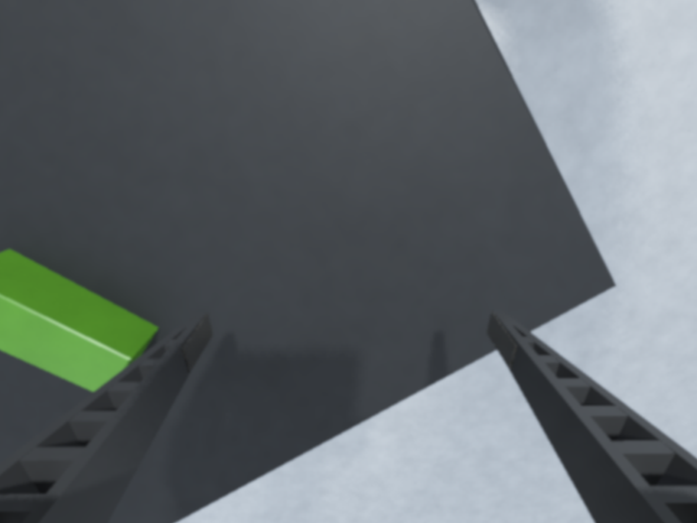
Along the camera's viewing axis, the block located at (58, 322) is 16 cm out.
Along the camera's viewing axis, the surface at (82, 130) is 15 cm out.
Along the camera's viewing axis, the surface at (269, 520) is 134 cm out.
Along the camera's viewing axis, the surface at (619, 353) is 97 cm out.
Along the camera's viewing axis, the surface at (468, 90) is 14 cm out.
